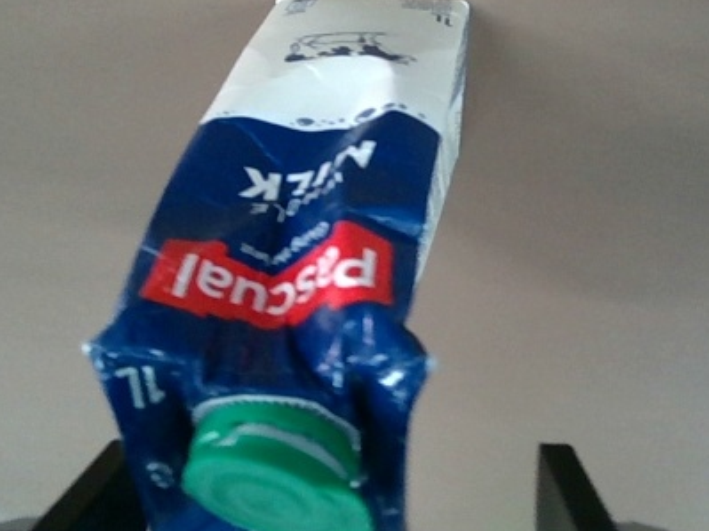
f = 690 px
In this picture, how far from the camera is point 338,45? Approximately 20.2 centimetres.
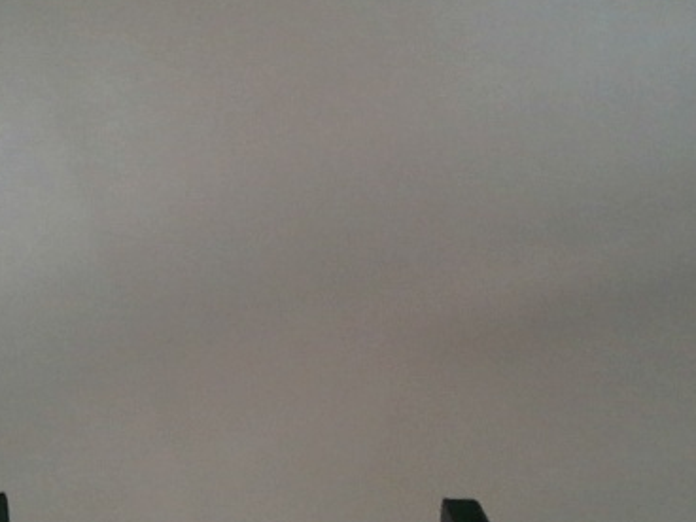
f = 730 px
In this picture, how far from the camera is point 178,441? Approximately 57.8 centimetres.
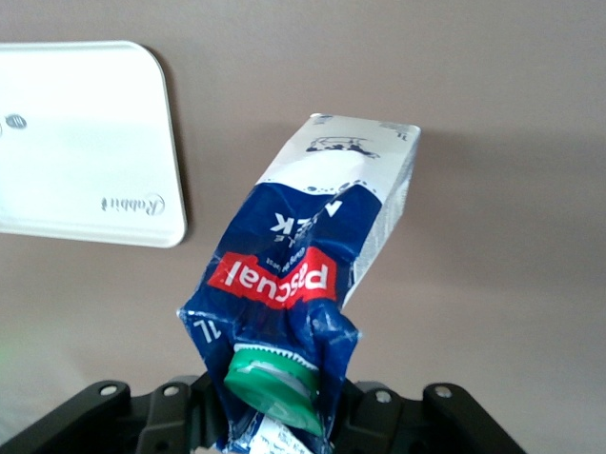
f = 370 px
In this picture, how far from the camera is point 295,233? Approximately 13.1 centimetres.
